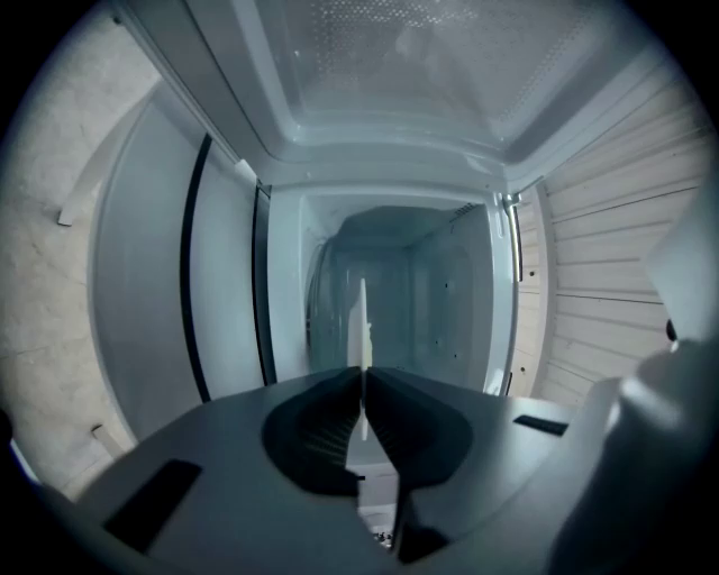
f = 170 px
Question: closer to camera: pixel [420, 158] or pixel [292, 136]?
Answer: Pixel [292, 136]

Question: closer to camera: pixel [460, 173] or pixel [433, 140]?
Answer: Pixel [433, 140]

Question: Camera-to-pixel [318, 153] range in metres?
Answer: 0.100 m

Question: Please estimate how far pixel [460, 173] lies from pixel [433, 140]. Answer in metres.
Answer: 0.043 m

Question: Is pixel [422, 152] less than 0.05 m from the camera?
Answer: No

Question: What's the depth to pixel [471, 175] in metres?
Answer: 0.118 m

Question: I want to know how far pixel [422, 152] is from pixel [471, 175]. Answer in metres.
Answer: 0.053 m

